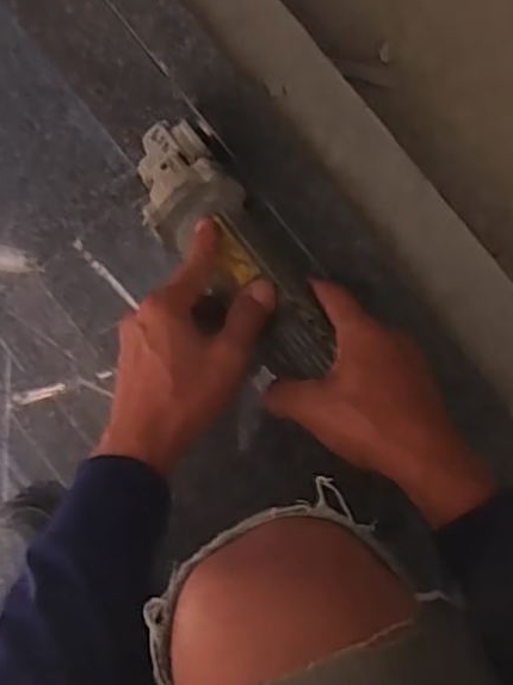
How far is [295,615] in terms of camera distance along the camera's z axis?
30.0 centimetres

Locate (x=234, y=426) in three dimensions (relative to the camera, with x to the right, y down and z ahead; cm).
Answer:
(-1.9, 6.9, 60.1)

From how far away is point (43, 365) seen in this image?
61.6cm

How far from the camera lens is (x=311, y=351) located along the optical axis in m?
0.482

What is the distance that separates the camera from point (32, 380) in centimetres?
61.8

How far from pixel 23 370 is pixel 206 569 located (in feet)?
1.157

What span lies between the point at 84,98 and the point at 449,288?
35.1 centimetres

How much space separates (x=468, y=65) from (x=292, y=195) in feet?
0.970

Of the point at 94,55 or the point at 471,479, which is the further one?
the point at 94,55

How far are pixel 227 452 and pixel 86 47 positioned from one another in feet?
1.190

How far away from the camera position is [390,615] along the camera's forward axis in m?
0.310

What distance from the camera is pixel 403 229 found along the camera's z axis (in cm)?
61.8

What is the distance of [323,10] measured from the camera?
748 millimetres

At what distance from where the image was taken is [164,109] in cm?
59.3

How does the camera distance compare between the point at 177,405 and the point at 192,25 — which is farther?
the point at 192,25

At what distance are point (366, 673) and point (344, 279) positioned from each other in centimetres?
34.9

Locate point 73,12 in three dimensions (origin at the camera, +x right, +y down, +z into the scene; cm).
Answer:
(-15.6, -28.1, 59.7)

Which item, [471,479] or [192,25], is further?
[192,25]

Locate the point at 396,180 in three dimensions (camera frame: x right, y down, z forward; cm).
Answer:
(12.0, -14.0, 62.0)

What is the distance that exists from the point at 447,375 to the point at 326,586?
11.92 inches

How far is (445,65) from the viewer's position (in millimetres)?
749
